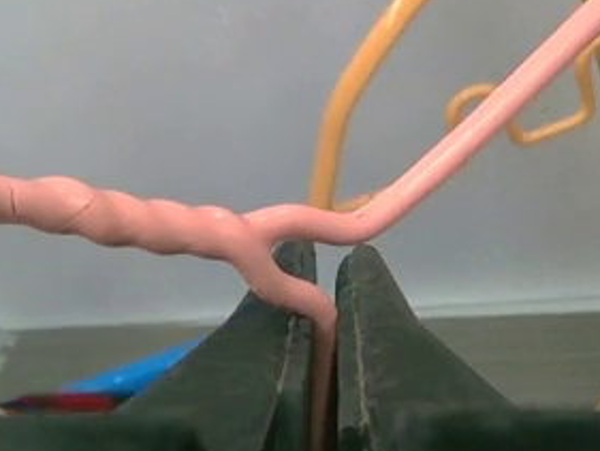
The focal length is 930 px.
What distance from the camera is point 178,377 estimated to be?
94mm

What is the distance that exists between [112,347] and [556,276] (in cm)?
41.0

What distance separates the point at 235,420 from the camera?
8.1 cm

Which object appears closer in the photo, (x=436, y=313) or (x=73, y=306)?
(x=436, y=313)

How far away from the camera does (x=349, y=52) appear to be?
624mm

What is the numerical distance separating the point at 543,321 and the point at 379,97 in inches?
8.91

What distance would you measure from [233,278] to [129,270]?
9.8cm

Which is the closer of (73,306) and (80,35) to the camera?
(80,35)

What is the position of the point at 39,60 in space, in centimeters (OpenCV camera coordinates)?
(-19.4, -12.4, 69.3)

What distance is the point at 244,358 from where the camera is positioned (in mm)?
97

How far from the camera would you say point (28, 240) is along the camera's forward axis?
0.851m

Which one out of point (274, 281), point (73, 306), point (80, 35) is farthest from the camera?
point (73, 306)

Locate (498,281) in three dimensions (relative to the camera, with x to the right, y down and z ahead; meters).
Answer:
(0.161, 0.044, 0.748)

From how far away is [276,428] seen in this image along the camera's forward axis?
0.078 m

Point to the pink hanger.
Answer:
[131,221]

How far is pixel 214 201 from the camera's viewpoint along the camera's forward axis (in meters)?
0.757

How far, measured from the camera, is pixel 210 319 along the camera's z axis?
0.864 m

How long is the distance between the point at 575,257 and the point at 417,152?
154 millimetres
